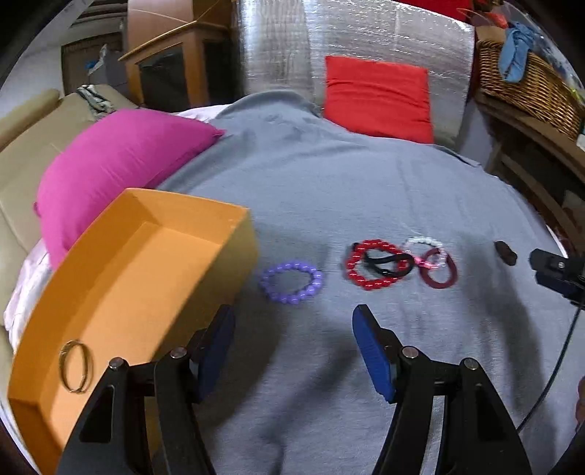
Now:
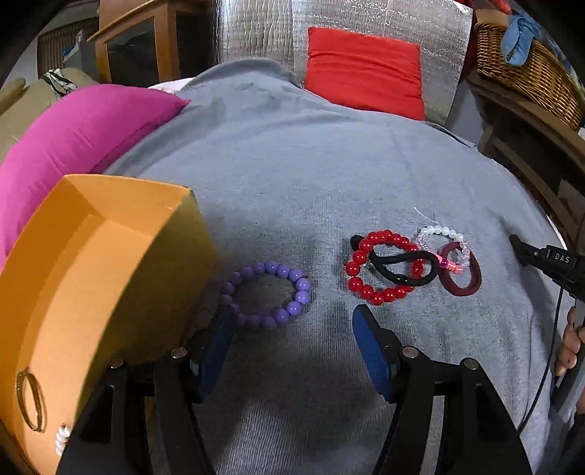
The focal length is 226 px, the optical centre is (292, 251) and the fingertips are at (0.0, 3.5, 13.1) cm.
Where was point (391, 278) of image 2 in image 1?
[380, 272]
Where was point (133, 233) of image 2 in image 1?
[194, 239]
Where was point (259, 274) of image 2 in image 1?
[286, 269]
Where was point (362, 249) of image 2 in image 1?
[358, 251]
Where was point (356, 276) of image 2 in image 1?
[353, 269]
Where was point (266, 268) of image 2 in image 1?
[292, 265]
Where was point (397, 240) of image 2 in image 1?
[385, 247]
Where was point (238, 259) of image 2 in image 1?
[271, 260]
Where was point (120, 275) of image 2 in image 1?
[184, 272]
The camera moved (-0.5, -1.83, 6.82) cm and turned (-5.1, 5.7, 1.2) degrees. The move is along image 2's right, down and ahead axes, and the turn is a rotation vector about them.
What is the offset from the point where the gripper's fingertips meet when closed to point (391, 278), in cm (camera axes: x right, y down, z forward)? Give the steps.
In image 1: (380, 272)
Lens distortion: small
Corrected for the turn = (380, 272) rotated by (5.1, -5.7, -1.2) degrees = (355, 250)
Shift in x = 355 - 391 = -36 px
Pixels from centre = 355 - 292 = 63 px
Depth = (focal length × move right - pixels from centre × move ahead) / shift = (226 × (-0.5) - 63 × 6.82) / (-36) = (-113 - 429.66) / (-36) = -542.66 / (-36) = 15.1 cm
Right of the camera ≈ 7.2 cm
Down from the camera ≈ 1.9 cm
Offset = (right, down, depth) - fingertips = (7.2, 1.9, 15.1) - (0.0, 3.5, 13.1) = (7.2, -1.6, 2.0) cm
If I closed now, would that point be between the fingertips? no
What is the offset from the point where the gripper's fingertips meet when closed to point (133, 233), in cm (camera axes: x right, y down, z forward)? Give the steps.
In image 1: (194, 239)
Lens distortion: too large to triangulate
Estimated depth ≈ 16.2 cm
Right of the camera ≈ -14.0 cm
Down from the camera ≈ -1.6 cm
Offset = (right, down, depth) - fingertips = (-14.0, -1.6, 16.2) - (0.0, 3.5, 13.1) = (-14.0, -5.1, 3.1) cm
If I closed now, would that point be between the fingertips? no
